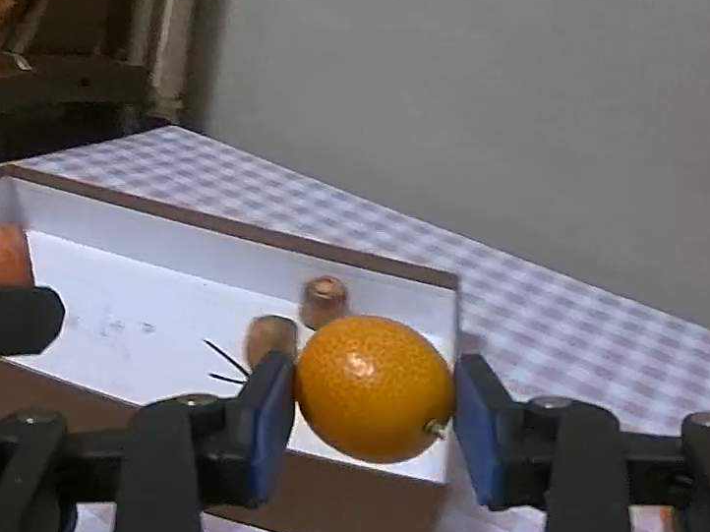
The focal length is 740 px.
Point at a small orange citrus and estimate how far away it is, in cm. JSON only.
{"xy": [373, 387], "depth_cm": 13.6}
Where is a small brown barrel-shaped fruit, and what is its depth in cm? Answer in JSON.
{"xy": [324, 290], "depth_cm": 44.4}
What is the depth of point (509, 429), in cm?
10.2
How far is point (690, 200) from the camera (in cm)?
59.1
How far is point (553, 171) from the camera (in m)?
0.655
